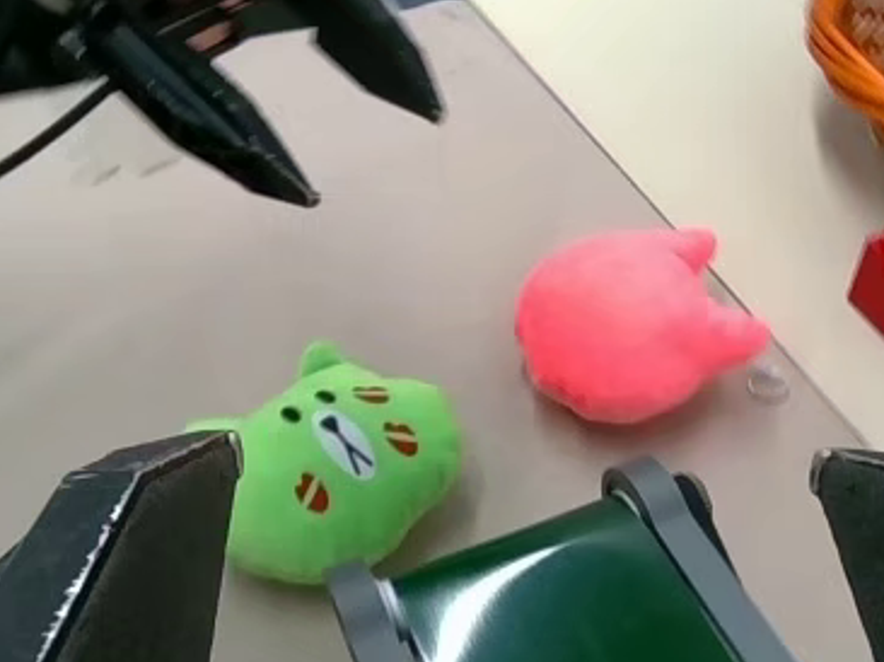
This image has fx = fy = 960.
the pink plush toy measured width: 8.0 cm.
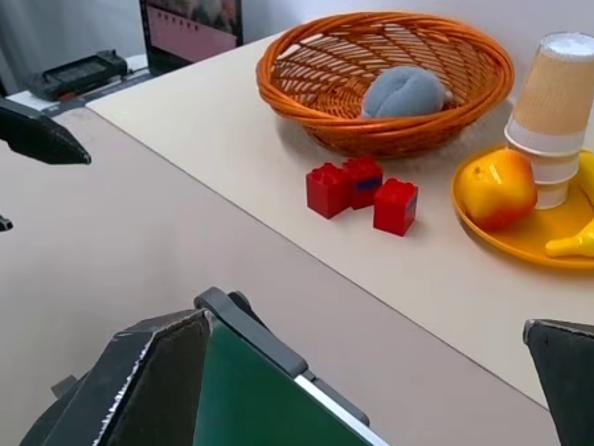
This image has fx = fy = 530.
the paper cup at (548, 121) measured width: 5.6 cm.
